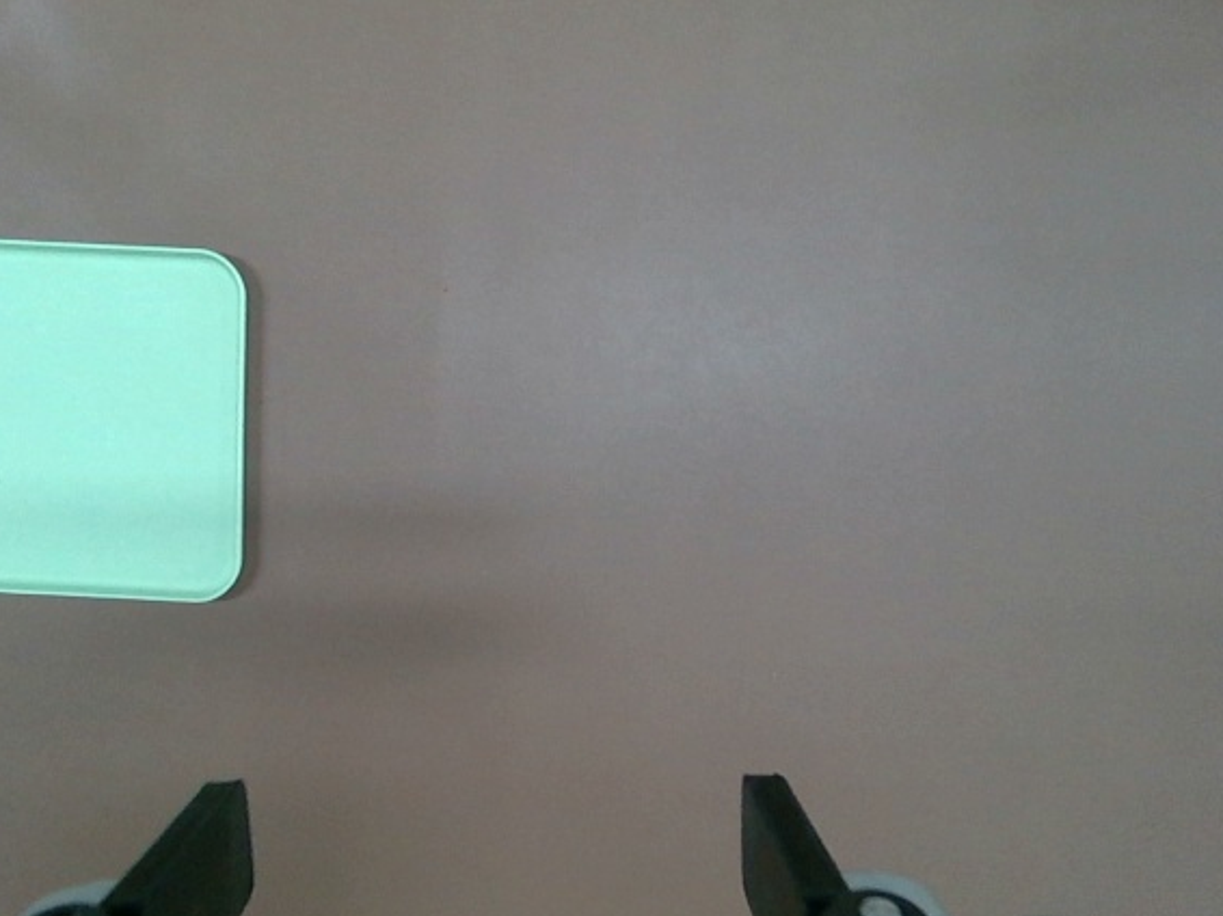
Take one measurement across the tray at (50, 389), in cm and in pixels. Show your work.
True span ≈ 26.7 cm
Edge pixels: (39, 594), (56, 244)
Apparent span = √((56 − 39)² + (594 − 244)²) = 350 px
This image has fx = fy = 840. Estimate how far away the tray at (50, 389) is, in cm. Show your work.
Depth = focal length × true span / apparent span = 840 × 26.7 / 350 = 64.1 cm
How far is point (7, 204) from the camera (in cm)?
61.9
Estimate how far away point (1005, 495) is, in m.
0.639
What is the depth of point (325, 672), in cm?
65.2
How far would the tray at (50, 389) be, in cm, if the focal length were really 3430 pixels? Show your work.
Depth = focal length × true span / apparent span = 3430 × 26.7 / 350 = 261.7 cm
